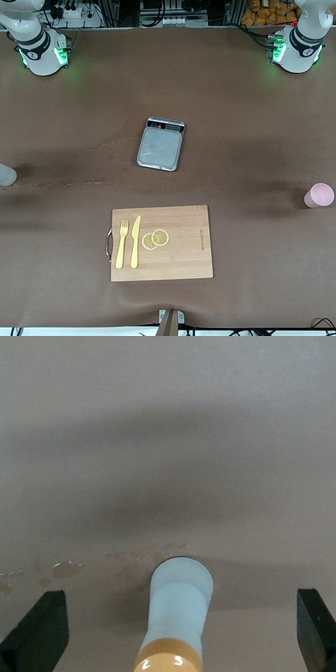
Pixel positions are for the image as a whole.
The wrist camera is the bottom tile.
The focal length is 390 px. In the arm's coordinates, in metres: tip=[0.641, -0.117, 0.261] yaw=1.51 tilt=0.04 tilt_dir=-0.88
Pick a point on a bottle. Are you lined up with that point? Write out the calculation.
Bottle: pixel (178, 622)
Where the gripper would land: (204, 471)
Offset right in the picture ≈ -0.021 m
Offset up in the picture ≈ -0.110 m
Picture right, in the arm's axes = (cos(yaw), sin(yaw)) = (cos(1.51), sin(1.51)) = (0.061, 0.998)
Picture up, in the arm's axes = (-sin(yaw), cos(yaw)) = (-0.998, 0.061)
Move = offset right × picture right + offset up × picture up = -0.021 × (0.061, 0.998) + (-0.110) × (-0.998, 0.061) = (0.108, -0.028) m
Target = tip + move = (0.641, -0.117) + (0.108, -0.028) = (0.749, -0.145) m
Distance to move = √(0.108² + (-0.028)²) = 0.112 m
Lined up (within 0.02 m)? 0.112 ≥ 0.02, so no
